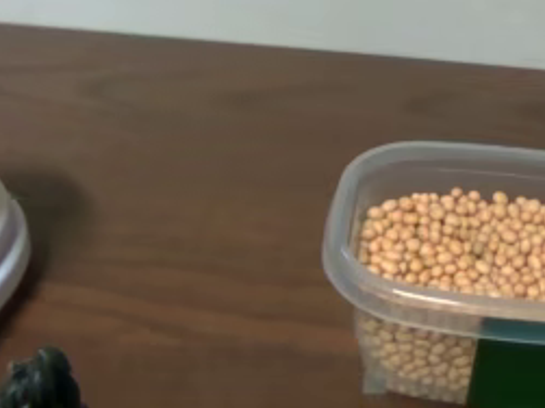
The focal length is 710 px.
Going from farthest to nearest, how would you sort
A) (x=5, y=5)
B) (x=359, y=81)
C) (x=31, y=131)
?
(x=5, y=5)
(x=359, y=81)
(x=31, y=131)

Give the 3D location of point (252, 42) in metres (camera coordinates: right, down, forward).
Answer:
(-0.014, -0.139, 0.616)

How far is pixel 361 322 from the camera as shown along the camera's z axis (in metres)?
0.277

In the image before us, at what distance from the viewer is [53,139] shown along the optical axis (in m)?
0.498

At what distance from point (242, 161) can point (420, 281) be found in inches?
8.18

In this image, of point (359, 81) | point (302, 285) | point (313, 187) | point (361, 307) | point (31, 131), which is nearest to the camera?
point (361, 307)

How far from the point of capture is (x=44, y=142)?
495mm

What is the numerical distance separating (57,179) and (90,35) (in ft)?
0.748

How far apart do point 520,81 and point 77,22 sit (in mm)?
379

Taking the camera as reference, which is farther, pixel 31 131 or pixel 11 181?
pixel 31 131

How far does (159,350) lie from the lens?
1.099 feet

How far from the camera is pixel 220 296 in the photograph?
14.18 inches

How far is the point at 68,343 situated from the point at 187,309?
0.053 metres

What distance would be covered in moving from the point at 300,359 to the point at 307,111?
241 millimetres

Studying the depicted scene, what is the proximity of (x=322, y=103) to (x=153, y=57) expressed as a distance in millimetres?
158

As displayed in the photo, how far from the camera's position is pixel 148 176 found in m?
0.455

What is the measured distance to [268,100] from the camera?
1.757 ft

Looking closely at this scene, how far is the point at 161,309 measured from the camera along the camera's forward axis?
35.6 cm

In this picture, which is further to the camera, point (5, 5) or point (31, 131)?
point (5, 5)

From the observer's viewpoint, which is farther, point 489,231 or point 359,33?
point 359,33

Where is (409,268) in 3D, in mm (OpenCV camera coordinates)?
(57, 27, 288)

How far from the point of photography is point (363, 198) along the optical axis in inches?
12.26

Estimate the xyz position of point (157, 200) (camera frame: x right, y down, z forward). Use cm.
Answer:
(-6.3, -0.2, 43.2)
